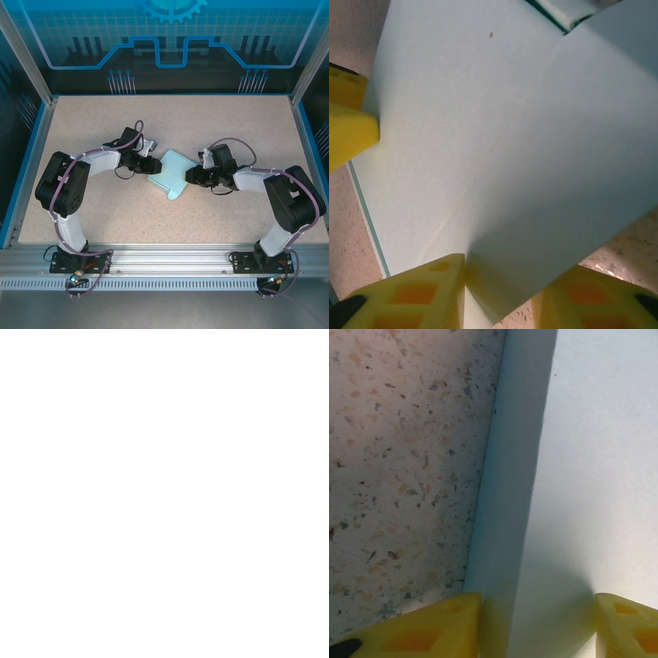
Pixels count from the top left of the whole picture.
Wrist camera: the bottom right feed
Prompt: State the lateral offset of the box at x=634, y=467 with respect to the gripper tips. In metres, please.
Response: right by 0.031 metres

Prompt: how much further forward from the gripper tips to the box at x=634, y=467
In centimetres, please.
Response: about 2.4 centimetres

